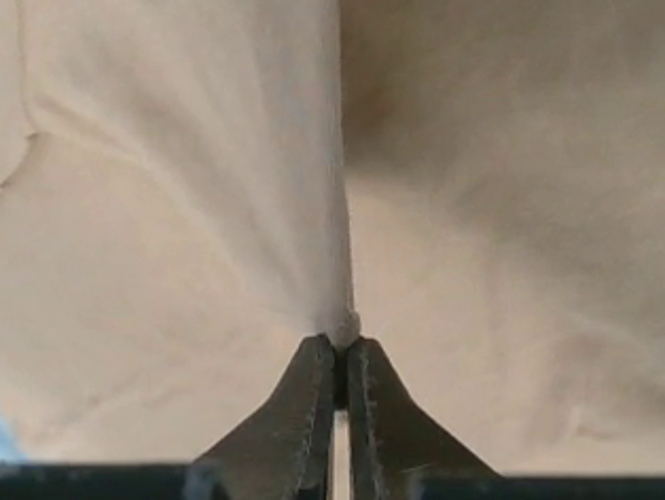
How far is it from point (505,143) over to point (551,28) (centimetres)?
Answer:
roughly 3.6 centimetres
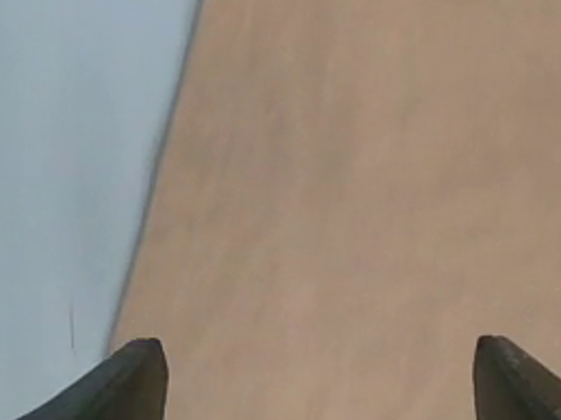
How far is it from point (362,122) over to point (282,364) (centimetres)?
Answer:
roughly 10.8 centimetres
